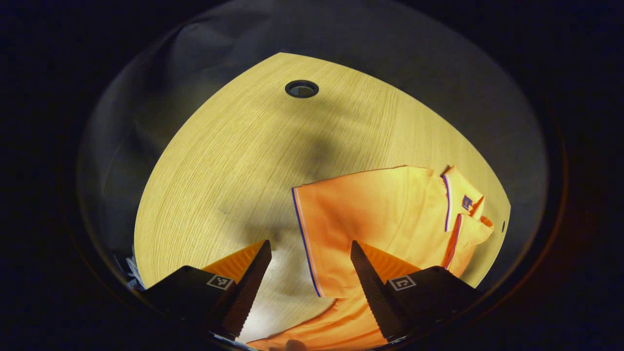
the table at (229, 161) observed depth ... 7.0in
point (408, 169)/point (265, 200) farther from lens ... point (408, 169)
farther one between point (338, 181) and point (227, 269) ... point (338, 181)
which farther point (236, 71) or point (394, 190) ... point (236, 71)
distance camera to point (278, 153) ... 7.4in
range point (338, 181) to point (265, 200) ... 3.5in
